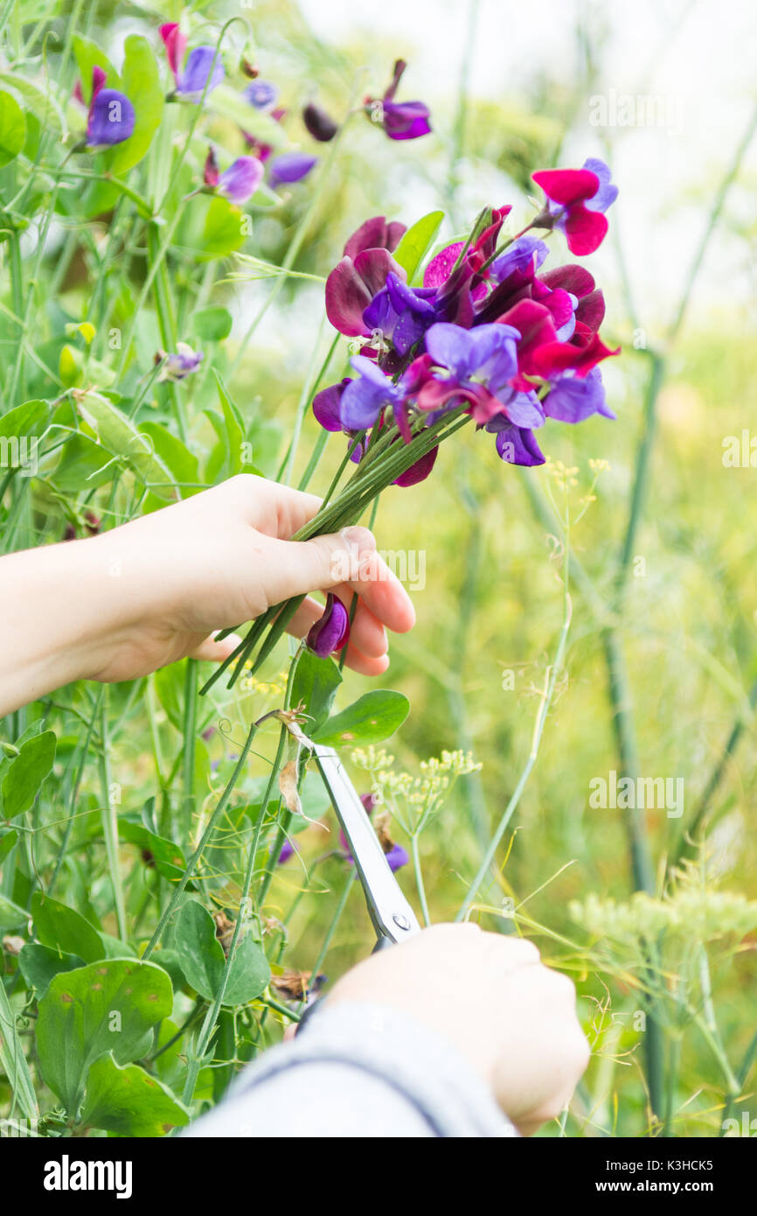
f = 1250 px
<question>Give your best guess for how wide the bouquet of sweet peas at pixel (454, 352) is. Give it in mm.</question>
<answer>98</answer>
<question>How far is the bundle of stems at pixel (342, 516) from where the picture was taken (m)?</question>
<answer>0.473</answer>
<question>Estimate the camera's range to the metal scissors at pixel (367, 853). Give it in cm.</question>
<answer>50.3</answer>
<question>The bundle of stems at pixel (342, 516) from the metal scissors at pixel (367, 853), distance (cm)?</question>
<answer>13.7</answer>
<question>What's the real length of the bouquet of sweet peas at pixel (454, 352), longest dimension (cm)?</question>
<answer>22.3</answer>
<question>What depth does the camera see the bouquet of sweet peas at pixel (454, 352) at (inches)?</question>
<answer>16.0</answer>
